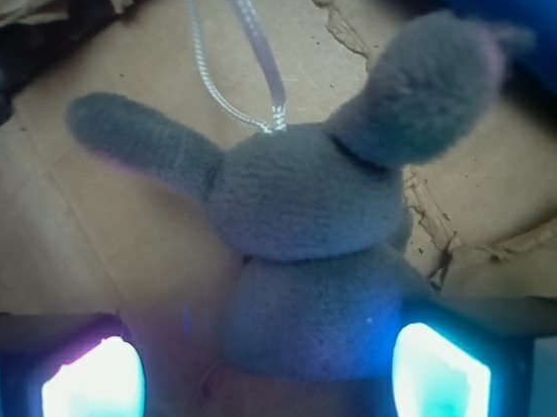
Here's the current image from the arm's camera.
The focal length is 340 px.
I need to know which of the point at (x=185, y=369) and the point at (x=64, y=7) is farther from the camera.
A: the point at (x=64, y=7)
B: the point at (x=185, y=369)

B

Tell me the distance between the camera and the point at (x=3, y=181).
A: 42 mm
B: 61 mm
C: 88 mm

C

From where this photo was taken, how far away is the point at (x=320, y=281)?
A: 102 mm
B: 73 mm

B

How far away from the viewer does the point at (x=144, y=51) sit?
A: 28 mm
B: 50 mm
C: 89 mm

C

